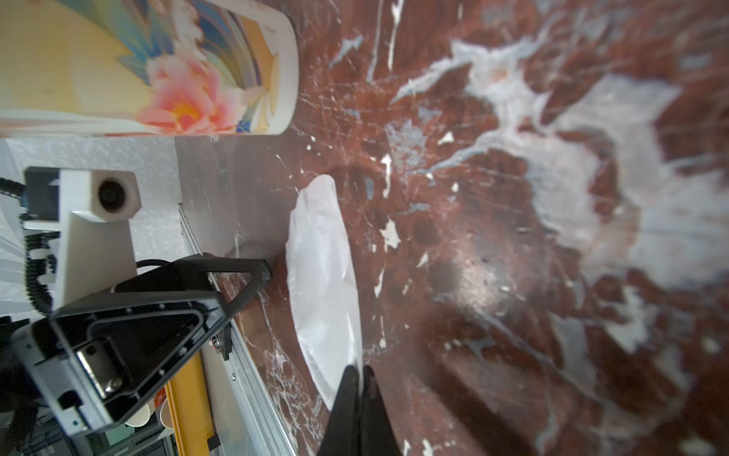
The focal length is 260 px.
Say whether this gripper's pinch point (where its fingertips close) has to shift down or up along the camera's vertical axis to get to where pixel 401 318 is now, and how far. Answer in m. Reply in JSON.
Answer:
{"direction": "up", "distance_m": 0.018}

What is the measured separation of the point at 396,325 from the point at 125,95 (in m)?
0.132

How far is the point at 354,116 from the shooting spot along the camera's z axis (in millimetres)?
106

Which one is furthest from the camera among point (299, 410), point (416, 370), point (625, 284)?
point (299, 410)

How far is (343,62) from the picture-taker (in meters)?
0.106

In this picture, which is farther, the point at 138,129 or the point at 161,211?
the point at 161,211

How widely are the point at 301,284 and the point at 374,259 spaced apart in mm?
68

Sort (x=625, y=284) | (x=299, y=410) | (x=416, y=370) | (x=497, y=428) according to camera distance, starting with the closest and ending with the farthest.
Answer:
(x=625, y=284), (x=497, y=428), (x=416, y=370), (x=299, y=410)

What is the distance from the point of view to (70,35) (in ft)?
0.262

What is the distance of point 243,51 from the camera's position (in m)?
0.114

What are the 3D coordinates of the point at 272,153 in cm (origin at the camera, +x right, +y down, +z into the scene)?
(-5.7, -4.8, 17.3)

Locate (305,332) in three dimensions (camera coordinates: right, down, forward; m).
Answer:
(-0.032, 0.061, 0.161)

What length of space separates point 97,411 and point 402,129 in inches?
7.93

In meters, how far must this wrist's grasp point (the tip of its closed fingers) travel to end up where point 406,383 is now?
0.024

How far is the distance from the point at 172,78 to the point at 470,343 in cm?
14.1

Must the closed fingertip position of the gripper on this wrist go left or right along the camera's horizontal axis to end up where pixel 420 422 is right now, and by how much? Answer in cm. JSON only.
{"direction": "right", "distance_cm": 2.5}

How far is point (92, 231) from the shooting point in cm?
16.3

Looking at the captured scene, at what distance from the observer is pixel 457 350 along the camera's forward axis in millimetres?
84

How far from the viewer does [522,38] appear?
59mm

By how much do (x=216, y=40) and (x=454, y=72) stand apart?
0.319 feet

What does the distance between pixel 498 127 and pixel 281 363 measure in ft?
0.736

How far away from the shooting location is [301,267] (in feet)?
0.515

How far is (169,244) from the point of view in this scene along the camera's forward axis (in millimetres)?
646

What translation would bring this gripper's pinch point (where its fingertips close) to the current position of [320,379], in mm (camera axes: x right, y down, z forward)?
(-22, 34, 59)

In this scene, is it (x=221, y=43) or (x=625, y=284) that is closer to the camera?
(x=625, y=284)

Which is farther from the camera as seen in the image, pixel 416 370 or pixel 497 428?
pixel 416 370

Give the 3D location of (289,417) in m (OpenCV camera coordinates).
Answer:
(-0.058, 0.153, 0.223)
